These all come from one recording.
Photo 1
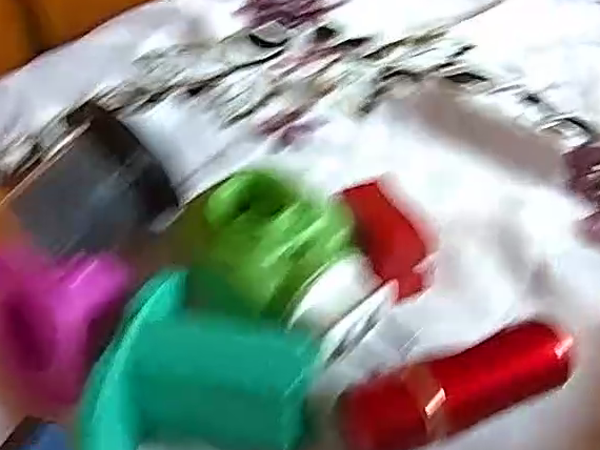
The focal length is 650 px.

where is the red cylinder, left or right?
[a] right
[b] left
a
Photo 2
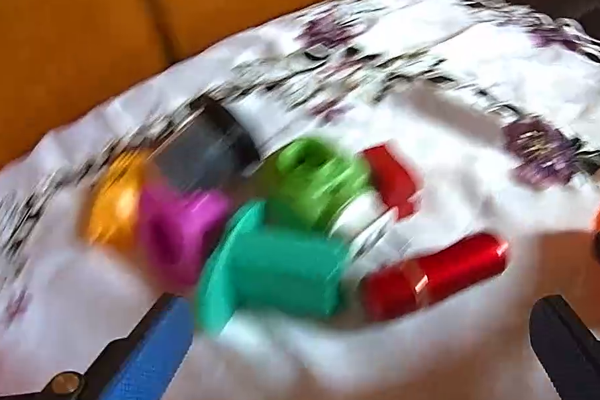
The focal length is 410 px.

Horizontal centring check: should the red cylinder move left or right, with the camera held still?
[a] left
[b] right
a
